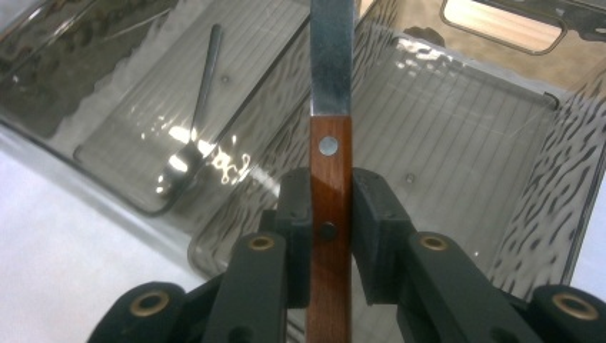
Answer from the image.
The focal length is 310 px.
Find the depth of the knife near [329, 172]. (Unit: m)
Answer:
0.084 metres.
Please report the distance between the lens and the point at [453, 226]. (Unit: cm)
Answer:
22.1 centimetres.
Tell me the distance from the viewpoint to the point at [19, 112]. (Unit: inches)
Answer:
9.5 inches.
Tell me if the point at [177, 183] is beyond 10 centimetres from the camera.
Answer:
Yes.
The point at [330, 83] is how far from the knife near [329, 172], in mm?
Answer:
23 millimetres.
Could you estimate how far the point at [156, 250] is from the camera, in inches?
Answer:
9.0 inches.
